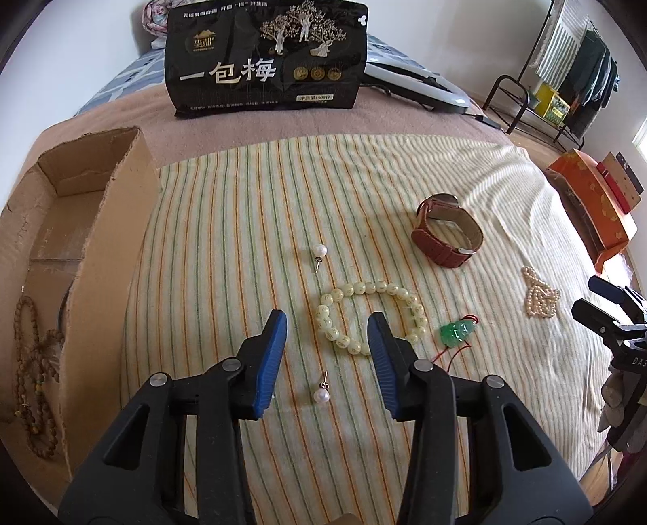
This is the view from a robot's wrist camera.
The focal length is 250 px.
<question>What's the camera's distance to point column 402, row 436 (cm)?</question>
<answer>Roughly 11.1 centimetres</answer>
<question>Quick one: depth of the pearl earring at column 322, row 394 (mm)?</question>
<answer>Roughly 117 millimetres</answer>
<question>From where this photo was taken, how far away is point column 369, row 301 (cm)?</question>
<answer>Roughly 15.3 centimetres</answer>
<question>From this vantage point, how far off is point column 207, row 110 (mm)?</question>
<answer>Roughly 237 millimetres</answer>
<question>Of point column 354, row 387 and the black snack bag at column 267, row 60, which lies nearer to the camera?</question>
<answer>Point column 354, row 387</answer>
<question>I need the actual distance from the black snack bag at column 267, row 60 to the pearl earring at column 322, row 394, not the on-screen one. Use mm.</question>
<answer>Roughly 312 millimetres</answer>
